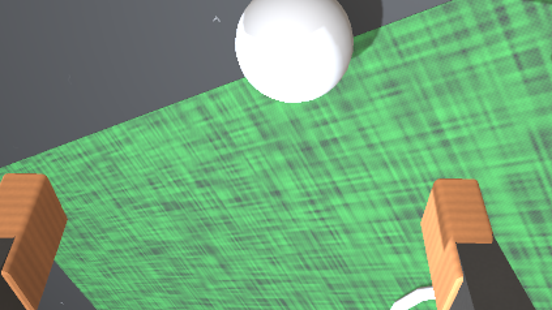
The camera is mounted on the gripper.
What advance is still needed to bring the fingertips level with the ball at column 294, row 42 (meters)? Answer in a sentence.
The forward distance from the fingertips along the tool axis to the ball at column 294, row 42 is 0.056 m.
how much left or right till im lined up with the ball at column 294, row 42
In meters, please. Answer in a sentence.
Centering the tool tip on the ball at column 294, row 42 calls for a sideways translation of 0.012 m to the right.
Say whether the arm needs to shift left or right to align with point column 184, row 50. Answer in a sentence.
Relative to the end effector, point column 184, row 50 falls on the left.
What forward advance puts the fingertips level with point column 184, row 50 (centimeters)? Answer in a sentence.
In the gripper's forward direction, the gap from the tips to point column 184, row 50 measures 11.5 cm.
